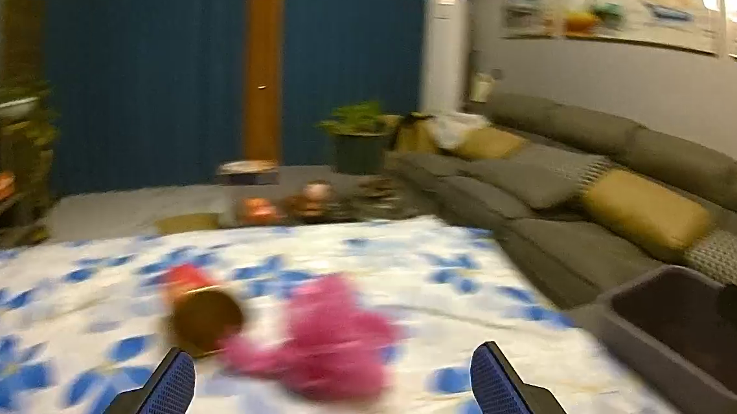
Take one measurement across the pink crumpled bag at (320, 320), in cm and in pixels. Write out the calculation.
Real span ≈ 10.3 cm
Edges: (295, 394), (338, 273)
Apparent span = sqrt((338 - 295)^2 + (394 - 273)^2) = 128 px
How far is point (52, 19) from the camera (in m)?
2.119
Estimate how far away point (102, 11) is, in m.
2.252
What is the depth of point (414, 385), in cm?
30.1
